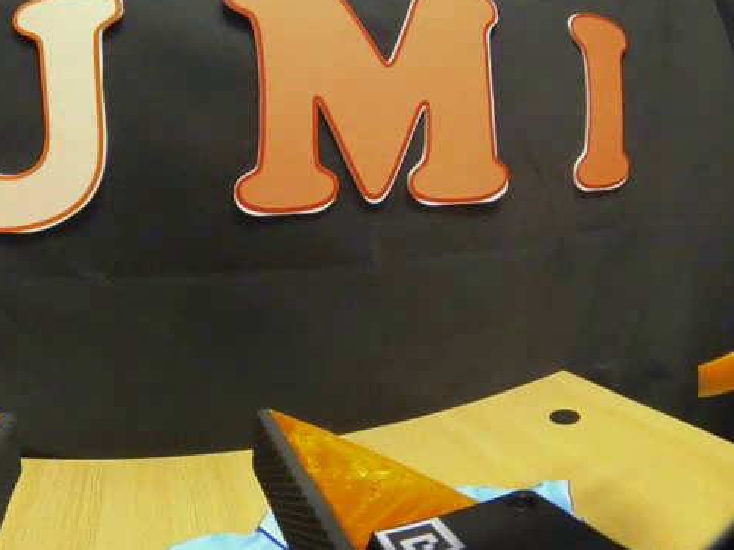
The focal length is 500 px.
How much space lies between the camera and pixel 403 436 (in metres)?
0.70

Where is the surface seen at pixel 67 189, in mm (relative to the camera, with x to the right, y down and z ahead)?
(-325, -106, 452)

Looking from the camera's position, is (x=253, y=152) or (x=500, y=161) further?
(x=500, y=161)

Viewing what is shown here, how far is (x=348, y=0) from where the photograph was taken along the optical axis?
1.699 ft

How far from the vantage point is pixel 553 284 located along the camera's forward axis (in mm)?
739

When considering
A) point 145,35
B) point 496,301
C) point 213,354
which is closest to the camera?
point 145,35

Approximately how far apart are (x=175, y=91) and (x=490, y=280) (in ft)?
1.63

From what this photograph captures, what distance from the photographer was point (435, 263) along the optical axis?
63.2cm

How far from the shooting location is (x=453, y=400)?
2.443ft

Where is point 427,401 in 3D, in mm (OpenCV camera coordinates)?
(107, 214, 726)

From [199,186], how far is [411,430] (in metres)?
0.51

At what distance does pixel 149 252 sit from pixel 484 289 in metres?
0.45

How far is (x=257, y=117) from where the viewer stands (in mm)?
513

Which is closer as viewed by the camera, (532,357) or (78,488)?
(78,488)

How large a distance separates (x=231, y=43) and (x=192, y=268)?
0.30 metres

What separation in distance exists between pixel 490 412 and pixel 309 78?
0.62 m

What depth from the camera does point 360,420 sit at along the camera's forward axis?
69.7 cm

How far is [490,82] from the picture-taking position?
61.0 cm

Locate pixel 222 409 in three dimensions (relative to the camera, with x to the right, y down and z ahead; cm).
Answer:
(-17.6, 20.6, 60.9)

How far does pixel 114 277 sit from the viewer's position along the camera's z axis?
501 millimetres

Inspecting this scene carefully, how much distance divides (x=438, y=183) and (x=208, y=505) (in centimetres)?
53.2

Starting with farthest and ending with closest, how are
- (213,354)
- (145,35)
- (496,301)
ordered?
(496,301) > (213,354) > (145,35)
